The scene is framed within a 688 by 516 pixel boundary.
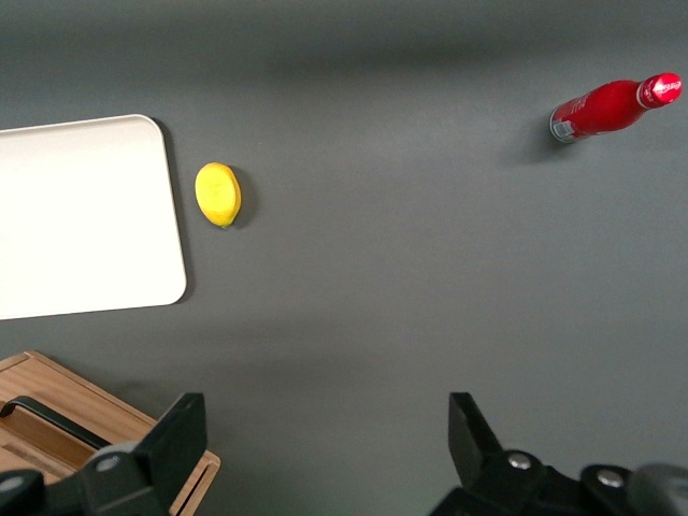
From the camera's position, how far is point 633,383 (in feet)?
1.973

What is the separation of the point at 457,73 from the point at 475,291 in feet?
0.977

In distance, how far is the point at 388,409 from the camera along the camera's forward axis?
0.621m

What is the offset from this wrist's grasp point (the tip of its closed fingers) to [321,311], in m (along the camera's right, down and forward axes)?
(-0.030, 0.023, 0.446)

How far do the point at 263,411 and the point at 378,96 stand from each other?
19.18 inches

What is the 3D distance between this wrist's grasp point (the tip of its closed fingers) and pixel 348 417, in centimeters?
50.7

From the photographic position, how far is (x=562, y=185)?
22.13 inches

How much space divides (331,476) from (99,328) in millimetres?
421

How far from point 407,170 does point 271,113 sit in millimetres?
201

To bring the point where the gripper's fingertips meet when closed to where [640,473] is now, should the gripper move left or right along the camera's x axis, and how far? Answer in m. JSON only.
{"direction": "right", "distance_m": 0.073}

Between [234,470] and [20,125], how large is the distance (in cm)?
59.6

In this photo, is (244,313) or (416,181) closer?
(416,181)

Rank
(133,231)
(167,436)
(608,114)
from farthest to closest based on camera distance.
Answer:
1. (133,231)
2. (608,114)
3. (167,436)

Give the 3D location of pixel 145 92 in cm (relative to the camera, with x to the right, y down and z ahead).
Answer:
(-27.9, -22.7, 56.4)

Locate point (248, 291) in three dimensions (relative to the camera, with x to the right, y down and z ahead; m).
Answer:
(-0.145, 0.049, 0.601)

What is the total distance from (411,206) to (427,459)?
38.6cm

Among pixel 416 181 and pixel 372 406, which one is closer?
pixel 416 181

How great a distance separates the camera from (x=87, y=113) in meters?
0.570

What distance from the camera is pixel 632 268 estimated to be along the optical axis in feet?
1.889

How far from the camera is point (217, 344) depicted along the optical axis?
2.017 ft

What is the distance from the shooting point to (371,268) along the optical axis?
0.589 metres

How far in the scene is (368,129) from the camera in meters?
0.560

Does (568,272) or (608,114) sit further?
(568,272)

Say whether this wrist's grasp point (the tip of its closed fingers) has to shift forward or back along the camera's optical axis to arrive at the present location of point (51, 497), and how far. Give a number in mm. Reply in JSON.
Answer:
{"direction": "back", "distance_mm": 60}

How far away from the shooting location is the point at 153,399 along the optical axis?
0.633 metres

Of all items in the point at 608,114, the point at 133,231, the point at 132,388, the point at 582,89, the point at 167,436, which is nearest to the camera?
the point at 167,436

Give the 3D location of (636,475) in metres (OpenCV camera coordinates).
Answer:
(0.062, 0.047, 0.089)
